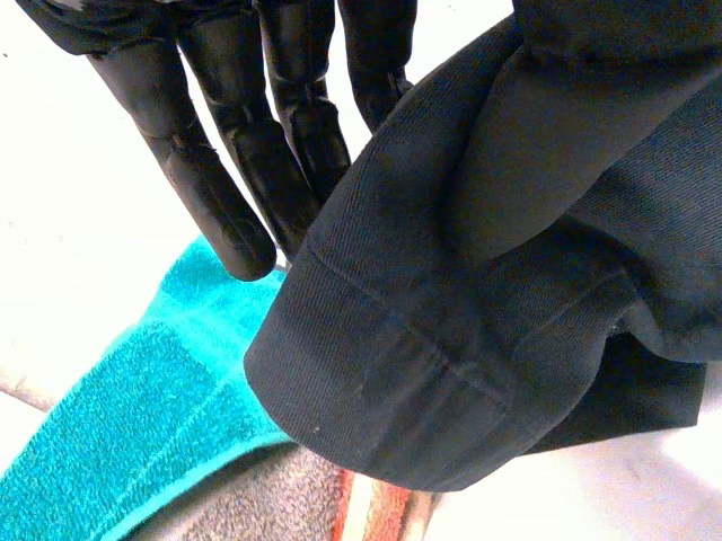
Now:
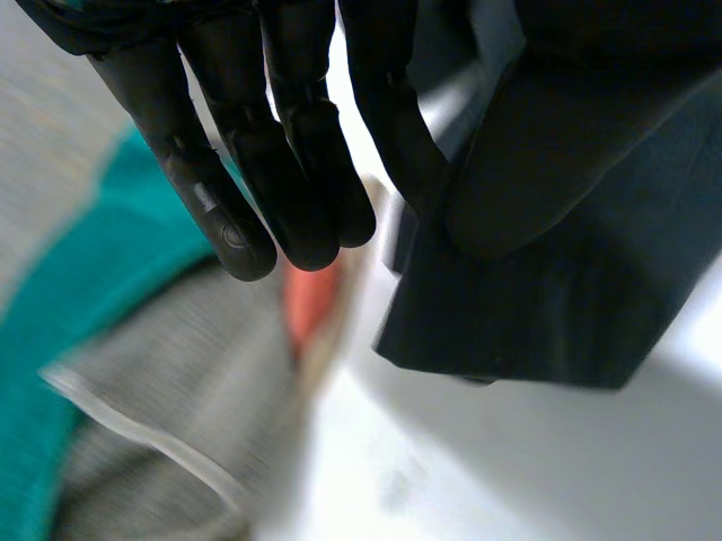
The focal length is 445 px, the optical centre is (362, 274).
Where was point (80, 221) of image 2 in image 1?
[128, 355]
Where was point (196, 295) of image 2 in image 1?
[229, 514]
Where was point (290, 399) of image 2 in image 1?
out of view
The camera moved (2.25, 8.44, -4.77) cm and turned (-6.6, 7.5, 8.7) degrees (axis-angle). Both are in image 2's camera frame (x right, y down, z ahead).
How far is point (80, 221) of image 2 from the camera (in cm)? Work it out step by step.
Same point in image 1: (128, 355)
Lens distortion: small
Corrected for the turn = (128, 355) rotated by (6.6, -7.5, -8.7) degrees = (66, 348)
Parallax in y = 348 - 221 = 127 px
Pixels from centre = 348 - 274 = 74 px
Depth = (focal length × move down - pixels from centre × move ahead) / parallax = (445 × 8.44 - 74 × (-4.77)) / 127 = (3755.8 - (-352.98)) / 127 = 4108.78 / 127 = 32.4 cm
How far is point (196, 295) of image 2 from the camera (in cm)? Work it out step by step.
Same point in image 1: (229, 514)
Lens distortion: small
Corrected for the turn = (229, 514) rotated by (6.6, -7.5, -8.7) degrees = (207, 481)
Parallax in y = 481 - 295 = 186 px
Pixels from centre = 481 - 274 = 207 px
Depth = (focal length × move down - pixels from centre × move ahead) / parallax = (445 × 8.44 - 207 × (-4.77)) / 186 = (3755.8 - (-987.39)) / 186 = 4743.19 / 186 = 25.5 cm
